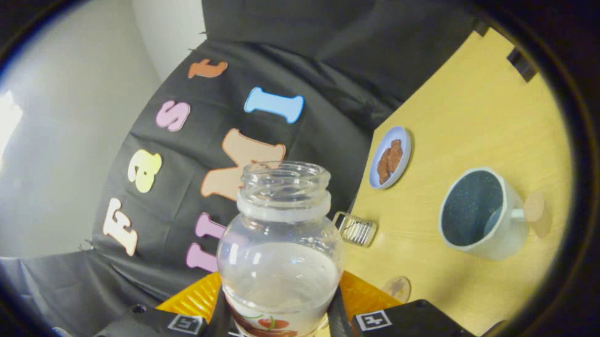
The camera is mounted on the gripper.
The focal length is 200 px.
closer one (the point at column 259, row 159, the point at column 272, row 47) - The point at column 259, row 159.
depth at the point at column 359, row 155 - 0.833 m.
range the point at column 418, row 216 to the point at column 359, row 155 - 0.526 m.
